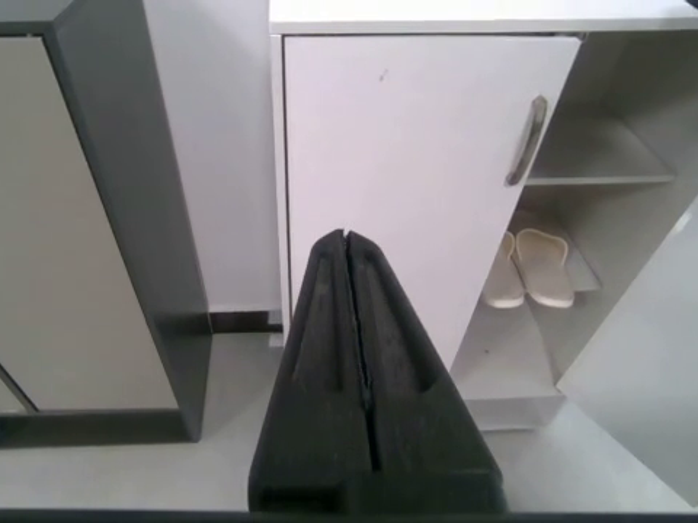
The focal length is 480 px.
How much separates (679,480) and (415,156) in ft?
2.783

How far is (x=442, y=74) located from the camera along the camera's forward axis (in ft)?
1.534

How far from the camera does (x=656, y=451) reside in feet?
3.050

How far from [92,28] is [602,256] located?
846 millimetres

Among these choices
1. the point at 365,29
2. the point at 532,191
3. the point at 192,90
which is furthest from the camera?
the point at 532,191

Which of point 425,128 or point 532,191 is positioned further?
point 532,191

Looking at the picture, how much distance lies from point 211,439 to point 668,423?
88.7cm

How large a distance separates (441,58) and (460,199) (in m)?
0.179

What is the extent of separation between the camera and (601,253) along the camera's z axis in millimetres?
874

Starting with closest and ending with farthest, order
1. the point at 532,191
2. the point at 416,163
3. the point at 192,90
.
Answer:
1. the point at 416,163
2. the point at 192,90
3. the point at 532,191

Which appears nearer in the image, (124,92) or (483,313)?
(124,92)

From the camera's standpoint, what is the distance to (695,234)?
0.689 meters

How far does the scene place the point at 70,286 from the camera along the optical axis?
24.29 inches

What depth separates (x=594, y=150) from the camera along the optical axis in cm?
74.3

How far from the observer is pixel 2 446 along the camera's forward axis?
93.9 centimetres

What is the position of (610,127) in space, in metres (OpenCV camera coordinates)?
(0.418, -0.217, 0.805)

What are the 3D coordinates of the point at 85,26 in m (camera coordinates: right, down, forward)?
(-0.273, -0.243, 0.469)

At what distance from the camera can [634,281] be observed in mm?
781

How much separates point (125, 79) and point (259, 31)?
0.229 meters

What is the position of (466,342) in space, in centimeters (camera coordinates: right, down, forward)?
(25.2, 17.7, 105.9)

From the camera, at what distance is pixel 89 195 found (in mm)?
517

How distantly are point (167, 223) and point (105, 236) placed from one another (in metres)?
0.219

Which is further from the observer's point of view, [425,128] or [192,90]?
[192,90]
